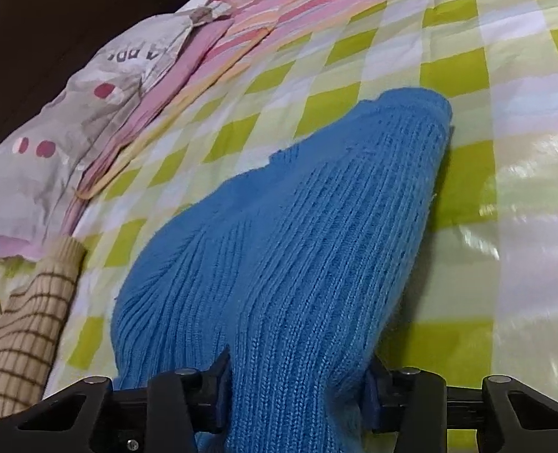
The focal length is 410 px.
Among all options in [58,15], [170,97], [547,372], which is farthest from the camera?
[58,15]

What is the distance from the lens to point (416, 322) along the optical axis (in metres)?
0.18

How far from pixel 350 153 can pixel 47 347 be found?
408 millimetres

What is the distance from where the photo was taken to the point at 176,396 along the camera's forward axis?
0.08m

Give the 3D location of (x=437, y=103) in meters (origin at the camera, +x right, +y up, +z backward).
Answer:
(0.094, 0.075, -0.228)

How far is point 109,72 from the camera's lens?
0.74 m

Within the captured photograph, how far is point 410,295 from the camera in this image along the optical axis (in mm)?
192

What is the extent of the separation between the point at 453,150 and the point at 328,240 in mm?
143

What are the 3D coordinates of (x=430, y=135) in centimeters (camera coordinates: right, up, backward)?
(6.7, 4.2, -17.5)

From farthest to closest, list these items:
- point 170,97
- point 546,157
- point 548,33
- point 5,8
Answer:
point 5,8 → point 170,97 → point 548,33 → point 546,157

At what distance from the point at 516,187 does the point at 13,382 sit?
47.8 centimetres

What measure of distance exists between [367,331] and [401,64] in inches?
11.16

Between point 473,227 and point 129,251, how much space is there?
1.092 feet

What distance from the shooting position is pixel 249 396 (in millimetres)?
108

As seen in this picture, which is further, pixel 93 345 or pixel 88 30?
pixel 88 30

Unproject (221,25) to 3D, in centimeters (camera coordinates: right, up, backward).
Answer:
(-12.9, 44.2, -83.2)

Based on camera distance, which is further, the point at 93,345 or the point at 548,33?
the point at 93,345

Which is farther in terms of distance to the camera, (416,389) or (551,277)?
(551,277)

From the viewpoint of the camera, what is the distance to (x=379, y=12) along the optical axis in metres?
0.44

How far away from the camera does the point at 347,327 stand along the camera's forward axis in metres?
0.11

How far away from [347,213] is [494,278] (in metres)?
0.09

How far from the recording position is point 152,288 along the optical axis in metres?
0.17

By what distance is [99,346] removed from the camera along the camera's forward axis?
35.2 cm
